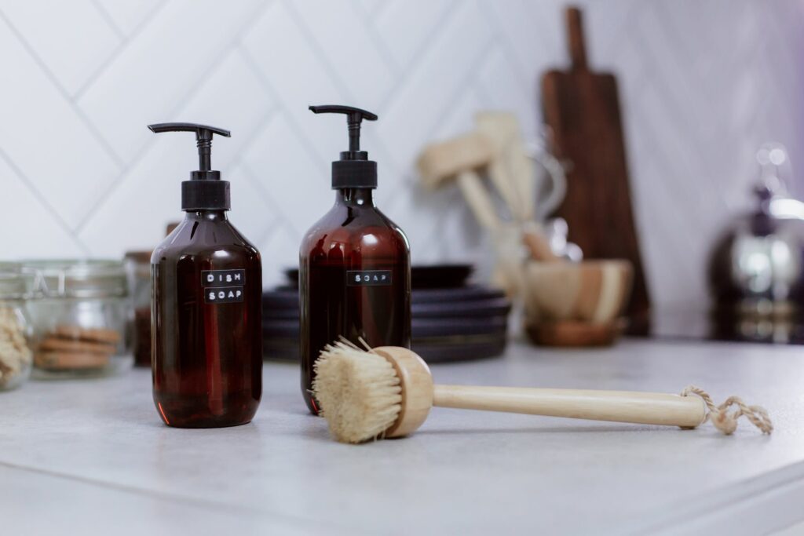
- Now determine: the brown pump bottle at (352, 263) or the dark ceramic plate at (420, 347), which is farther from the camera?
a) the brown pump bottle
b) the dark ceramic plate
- b)
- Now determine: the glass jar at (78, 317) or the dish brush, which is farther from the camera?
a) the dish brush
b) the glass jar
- b)
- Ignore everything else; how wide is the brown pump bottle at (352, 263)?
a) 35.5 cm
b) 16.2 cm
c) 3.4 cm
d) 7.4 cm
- d)
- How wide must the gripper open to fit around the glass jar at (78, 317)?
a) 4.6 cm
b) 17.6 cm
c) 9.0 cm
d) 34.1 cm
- c)
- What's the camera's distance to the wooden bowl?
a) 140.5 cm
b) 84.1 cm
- a)
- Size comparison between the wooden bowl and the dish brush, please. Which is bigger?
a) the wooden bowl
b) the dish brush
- b)
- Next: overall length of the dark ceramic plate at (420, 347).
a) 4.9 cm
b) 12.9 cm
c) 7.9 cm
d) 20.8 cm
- d)
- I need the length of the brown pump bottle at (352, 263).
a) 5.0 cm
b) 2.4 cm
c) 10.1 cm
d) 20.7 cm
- d)
